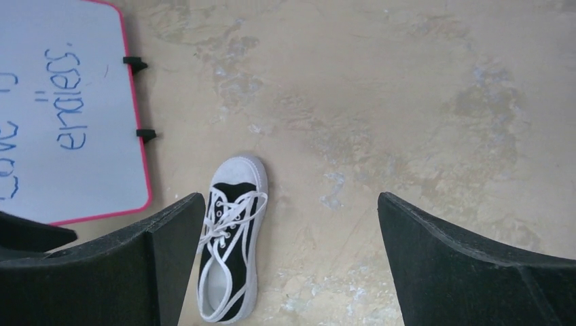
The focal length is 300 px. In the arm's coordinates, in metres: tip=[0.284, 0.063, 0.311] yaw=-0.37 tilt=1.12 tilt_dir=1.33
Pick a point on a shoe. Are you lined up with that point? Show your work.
Shoe: at (227, 292)
Going straight down, the gripper lands at: (346, 219)
Error right in the picture: about -0.151 m
Error up in the picture: about -0.096 m
Picture right, in the arm's axes = (cos(yaw), sin(yaw)) = (cos(-0.37), sin(-0.37)) = (0.932, -0.362)
Picture up, in the arm's axes = (-sin(yaw), cos(yaw)) = (0.362, 0.932)
Move = error right * picture right + error up * picture up = -0.151 * (0.932, -0.362) + (-0.096) * (0.362, 0.932) = (-0.175, -0.035) m
New position = tip + move = (0.284, 0.063) + (-0.175, -0.035) = (0.109, 0.028) m
Distance to move = sqrt((-0.175)^2 + (-0.035)^2) = 0.178 m
Lined up (within 0.02 m)? 0.178 >= 0.02, so no
